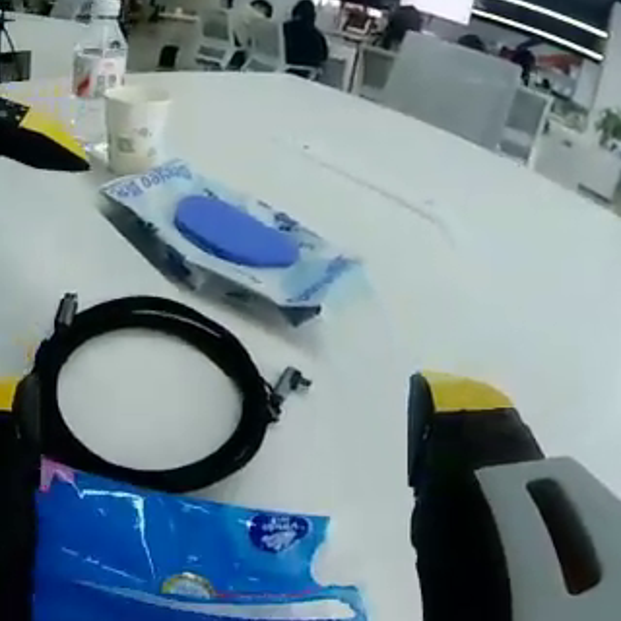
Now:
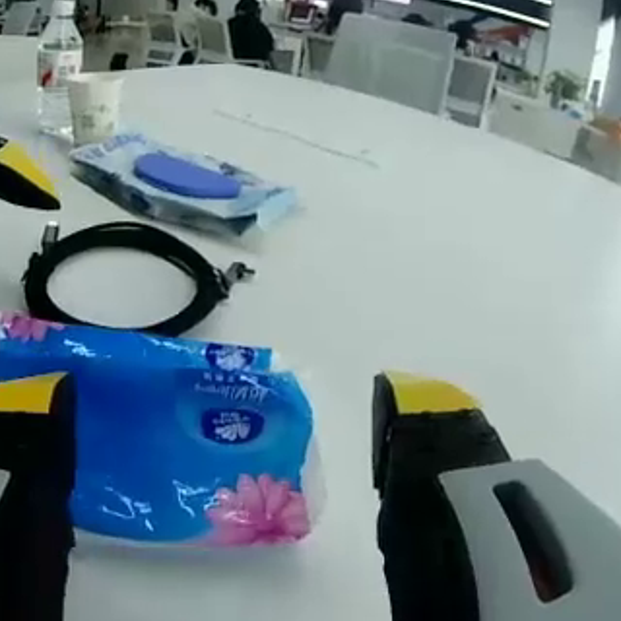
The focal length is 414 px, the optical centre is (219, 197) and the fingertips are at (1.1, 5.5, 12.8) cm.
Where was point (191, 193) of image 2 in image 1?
[240, 259]
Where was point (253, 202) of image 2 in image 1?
[314, 283]
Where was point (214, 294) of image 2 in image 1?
[262, 418]
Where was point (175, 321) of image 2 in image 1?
[214, 460]
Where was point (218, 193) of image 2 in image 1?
[272, 259]
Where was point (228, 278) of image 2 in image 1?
[279, 393]
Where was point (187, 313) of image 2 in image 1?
[229, 449]
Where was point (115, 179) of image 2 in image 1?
[152, 231]
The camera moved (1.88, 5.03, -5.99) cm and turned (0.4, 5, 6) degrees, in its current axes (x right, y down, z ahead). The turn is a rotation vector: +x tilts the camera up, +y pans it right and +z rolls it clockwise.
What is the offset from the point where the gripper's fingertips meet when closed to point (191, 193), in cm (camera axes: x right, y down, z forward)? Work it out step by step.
Same point in image 1: (240, 259)
Lens distortion: small
Without the rotation = (240, 259) rotated by (-0.4, -5, -6) degrees = (210, 261)
Shift in y = 261 − 193 = 68 px
Pixels from centre = 261 − 197 = 64 px
Depth = (focal length × move down − pixels from centre × move ahead) ÷ shift = (414 × 5.03 − 64 × (-5.99)) ÷ 68 = (2082.42 − (-383.36)) ÷ 68 = 2465.78 ÷ 68 = 36.3 cm
Right of the camera = (x − centre x) × depth ÷ focal length = (191 − 219) × 36.3 ÷ 414 = -2.5 cm
Down from the camera = (y − centre y) × depth ÷ focal length = (193 − 197) × 36.3 ÷ 414 = -0.4 cm
Offset = (right, down, depth) − fingertips = (-2.5, -0.4, 36.3) − (1.1, 5.5, 12.8) = (-3.6, -5.9, 23.5) cm
Would the fingertips close on that exact spot? no
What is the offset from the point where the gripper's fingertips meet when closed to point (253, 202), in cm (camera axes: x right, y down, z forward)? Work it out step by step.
Same point in image 1: (314, 283)
Lens distortion: small
Without the rotation = (314, 283) rotated by (-0.4, -5, -6) degrees = (285, 276)
Shift in y = 276 − 202 = 74 px
Pixels from centre = 276 − 197 = 79 px
Depth = (focal length × move down − pixels from centre × move ahead) ÷ shift = (414 × 5.03 − 79 × (-5.99)) ÷ 74 = (2082.42 − (-473.21)) ÷ 74 = 2555.63 ÷ 74 = 34.5 cm
Right of the camera = (x − centre x) × depth ÷ focal length = (253 − 219) × 34.5 ÷ 414 = 2.8 cm
Down from the camera = (y − centre y) × depth ÷ focal length = (202 − 197) × 34.5 ÷ 414 = 0.4 cm
Offset = (right, down, depth) − fingertips = (2.8, 0.4, 34.5) − (1.1, 5.5, 12.8) = (1.7, -5.1, 21.7) cm
Would the fingertips close on that exact spot? no
